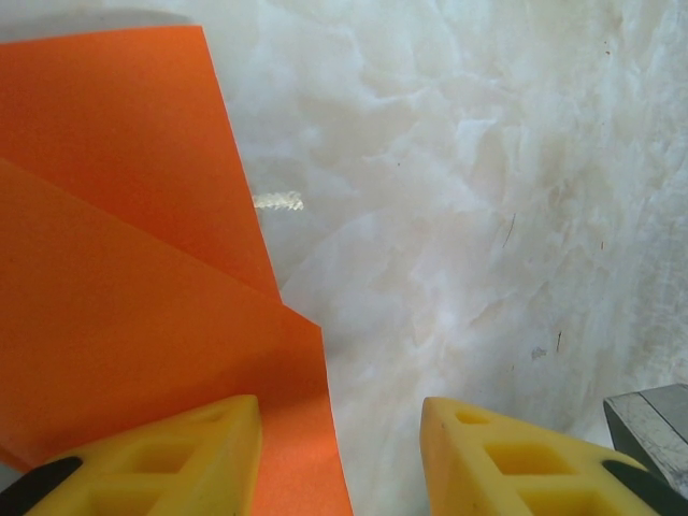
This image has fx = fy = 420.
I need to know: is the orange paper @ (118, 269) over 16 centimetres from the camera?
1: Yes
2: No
2
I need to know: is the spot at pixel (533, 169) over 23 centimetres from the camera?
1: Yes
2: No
2
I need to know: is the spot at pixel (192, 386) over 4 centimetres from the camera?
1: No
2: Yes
2
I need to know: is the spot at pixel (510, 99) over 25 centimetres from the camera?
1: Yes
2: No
2
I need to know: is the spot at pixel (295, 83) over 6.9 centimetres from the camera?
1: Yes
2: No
1
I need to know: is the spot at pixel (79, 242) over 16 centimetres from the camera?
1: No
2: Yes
1
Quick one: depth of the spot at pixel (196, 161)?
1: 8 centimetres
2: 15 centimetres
1
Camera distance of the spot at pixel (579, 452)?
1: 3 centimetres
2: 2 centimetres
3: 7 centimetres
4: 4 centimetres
3
